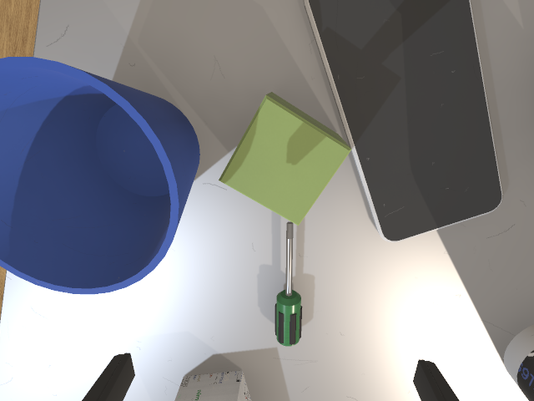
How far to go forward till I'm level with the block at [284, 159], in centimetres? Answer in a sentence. The forward offset of the block at [284, 159] from the gripper's fingertips along the gripper's pointing direction is 6.5 centimetres.
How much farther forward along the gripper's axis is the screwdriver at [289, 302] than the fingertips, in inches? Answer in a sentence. The along-axis distance from the fingertips to the screwdriver at [289, 302] works out to 3.6 inches.
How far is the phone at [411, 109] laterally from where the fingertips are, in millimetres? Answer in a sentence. The lateral move that lines the hand up with the phone at [411, 109] is 72 millimetres right.
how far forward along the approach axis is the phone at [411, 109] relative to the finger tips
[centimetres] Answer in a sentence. The axial distance from the jaws to the phone at [411, 109] is 10.0 centimetres.
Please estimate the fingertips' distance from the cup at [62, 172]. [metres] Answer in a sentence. From the fingertips, the distance to the cup at [62, 172] comes to 0.145 metres.
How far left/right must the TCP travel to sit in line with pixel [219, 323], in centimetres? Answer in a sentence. The lateral shift required before the jaws line up with pixel [219, 323] is 4.3 centimetres left.
